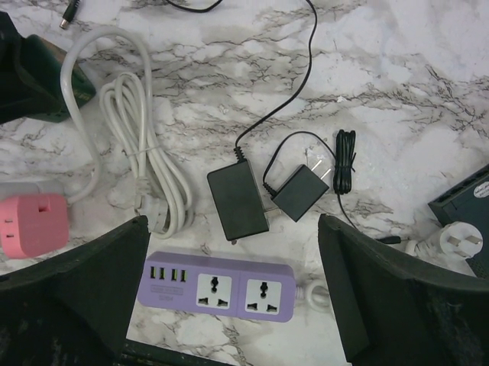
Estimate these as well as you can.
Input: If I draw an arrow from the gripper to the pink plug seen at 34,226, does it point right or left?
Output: Left
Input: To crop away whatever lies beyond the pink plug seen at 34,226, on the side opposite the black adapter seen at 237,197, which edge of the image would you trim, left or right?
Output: Left
